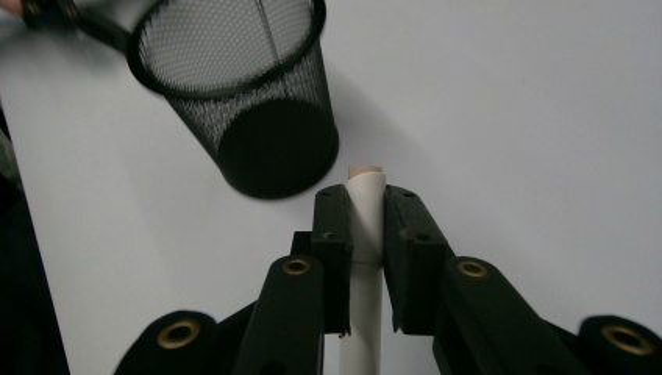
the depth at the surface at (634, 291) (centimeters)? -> 16.6 centimetres
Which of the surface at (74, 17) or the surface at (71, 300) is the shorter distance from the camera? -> the surface at (71, 300)
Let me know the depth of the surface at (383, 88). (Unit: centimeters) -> 24.2 centimetres
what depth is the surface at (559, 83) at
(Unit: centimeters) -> 22.7 centimetres
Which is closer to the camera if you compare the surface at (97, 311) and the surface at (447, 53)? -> the surface at (97, 311)
